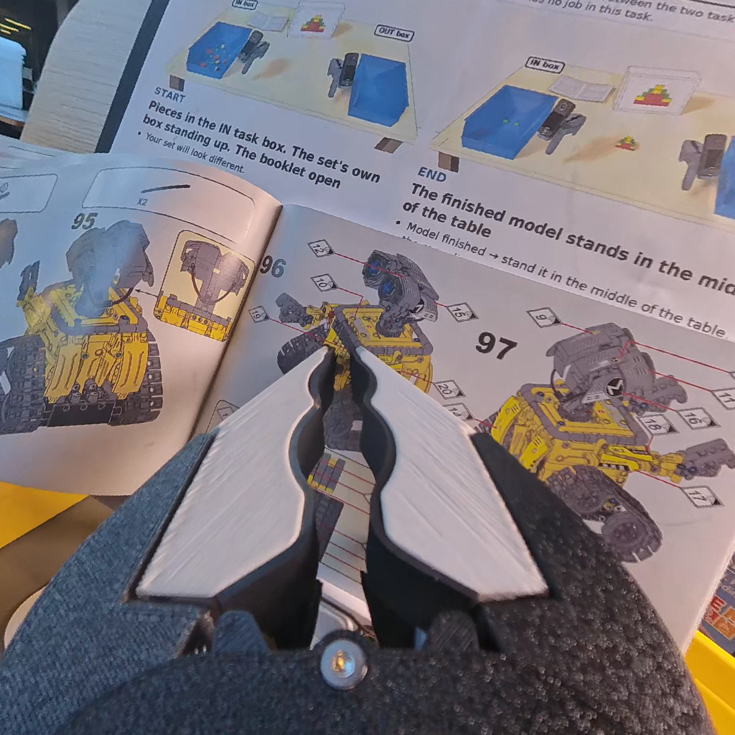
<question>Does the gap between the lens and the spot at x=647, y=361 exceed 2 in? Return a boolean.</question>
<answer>true</answer>
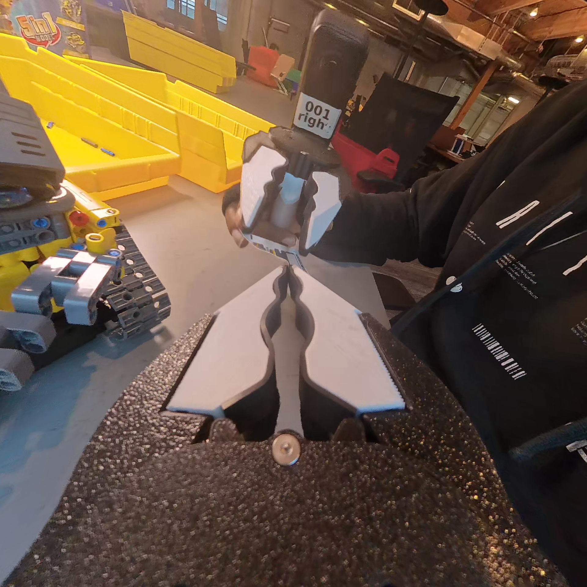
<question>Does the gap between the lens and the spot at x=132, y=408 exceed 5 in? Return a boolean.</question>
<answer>false</answer>
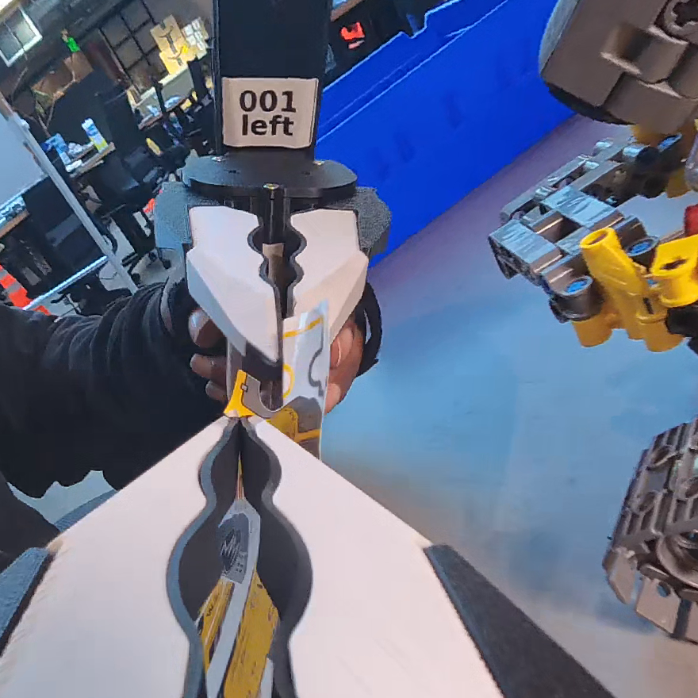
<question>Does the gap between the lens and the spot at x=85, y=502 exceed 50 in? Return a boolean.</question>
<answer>false</answer>
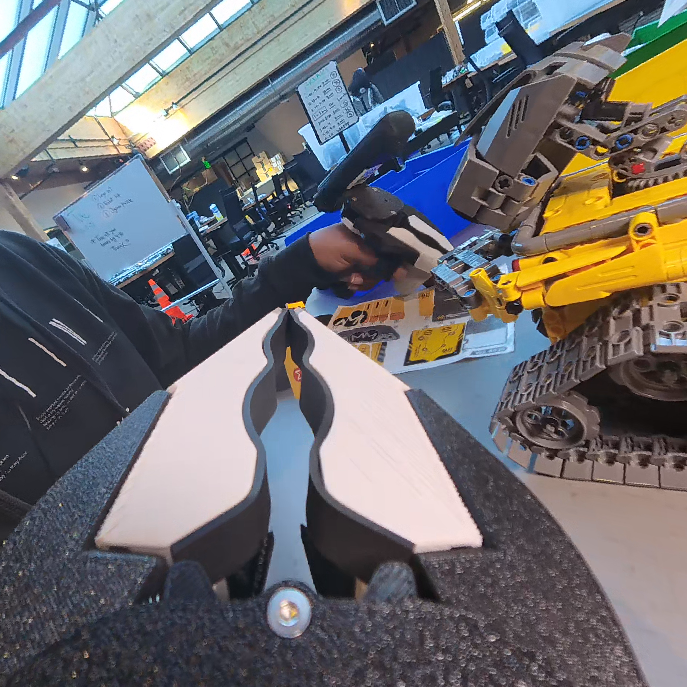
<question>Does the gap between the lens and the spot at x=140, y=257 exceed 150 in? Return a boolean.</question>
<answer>false</answer>
